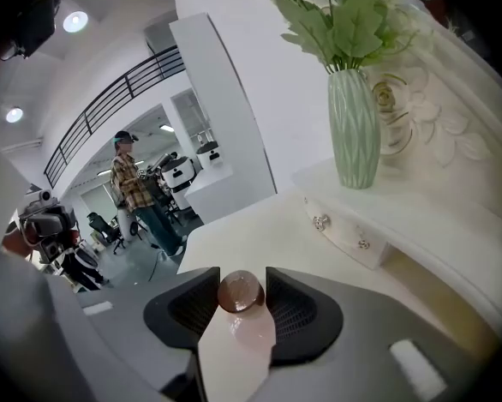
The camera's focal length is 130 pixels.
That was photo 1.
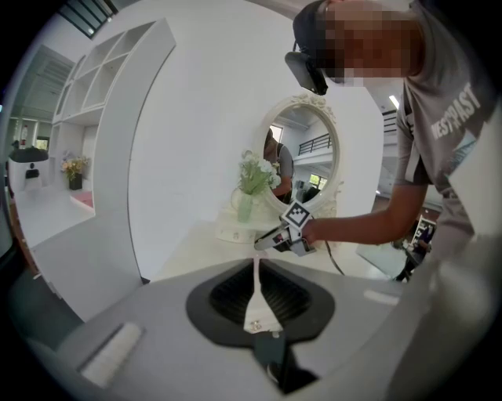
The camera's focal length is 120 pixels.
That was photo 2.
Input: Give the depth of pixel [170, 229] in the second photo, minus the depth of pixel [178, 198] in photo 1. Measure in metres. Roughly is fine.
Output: -1.6
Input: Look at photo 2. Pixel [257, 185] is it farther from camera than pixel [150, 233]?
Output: no
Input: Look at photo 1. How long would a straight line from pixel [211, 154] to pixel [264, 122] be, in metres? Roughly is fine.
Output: 1.8
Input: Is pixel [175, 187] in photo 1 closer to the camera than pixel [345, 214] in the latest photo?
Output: no
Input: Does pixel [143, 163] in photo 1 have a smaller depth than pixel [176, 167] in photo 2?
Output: no
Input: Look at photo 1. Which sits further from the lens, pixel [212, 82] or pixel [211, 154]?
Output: pixel [211, 154]
